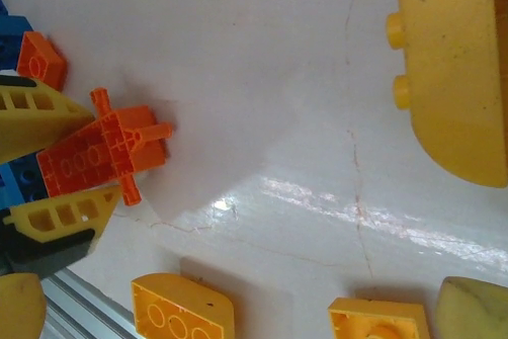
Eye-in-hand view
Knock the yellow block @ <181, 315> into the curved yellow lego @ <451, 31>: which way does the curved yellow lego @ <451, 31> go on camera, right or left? right
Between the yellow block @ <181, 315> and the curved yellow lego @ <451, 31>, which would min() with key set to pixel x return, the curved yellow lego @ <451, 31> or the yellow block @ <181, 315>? the yellow block
